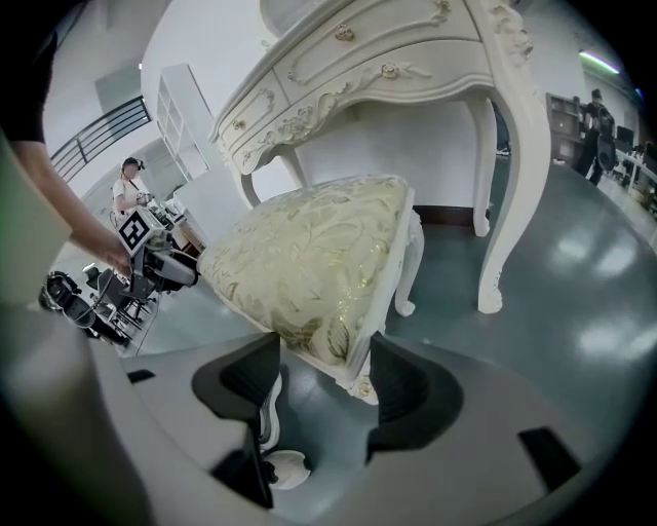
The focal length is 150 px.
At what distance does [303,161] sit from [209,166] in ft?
2.689

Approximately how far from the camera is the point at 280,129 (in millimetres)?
330

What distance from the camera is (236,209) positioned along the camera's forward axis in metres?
1.193

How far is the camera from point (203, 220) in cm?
103.3

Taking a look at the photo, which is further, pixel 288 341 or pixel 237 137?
pixel 237 137

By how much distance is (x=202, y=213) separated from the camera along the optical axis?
1017mm

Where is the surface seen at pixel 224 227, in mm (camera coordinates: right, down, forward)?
(-854, -280, 1152)

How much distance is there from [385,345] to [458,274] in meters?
0.579

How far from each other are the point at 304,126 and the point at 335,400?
0.719m

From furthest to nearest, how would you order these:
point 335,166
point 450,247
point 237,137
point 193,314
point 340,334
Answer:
point 193,314, point 335,166, point 450,247, point 237,137, point 340,334

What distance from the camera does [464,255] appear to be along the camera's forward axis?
0.472 m

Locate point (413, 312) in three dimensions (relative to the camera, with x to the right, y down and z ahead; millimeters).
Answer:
(284, 169, 449)

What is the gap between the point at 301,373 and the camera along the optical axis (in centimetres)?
43.7

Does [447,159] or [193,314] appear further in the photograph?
[193,314]

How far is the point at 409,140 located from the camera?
483 millimetres

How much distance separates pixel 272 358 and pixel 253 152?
1.894ft

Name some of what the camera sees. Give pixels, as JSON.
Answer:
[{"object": "stool", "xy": [317, 258]}]

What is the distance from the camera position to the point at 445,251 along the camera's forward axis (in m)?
0.528
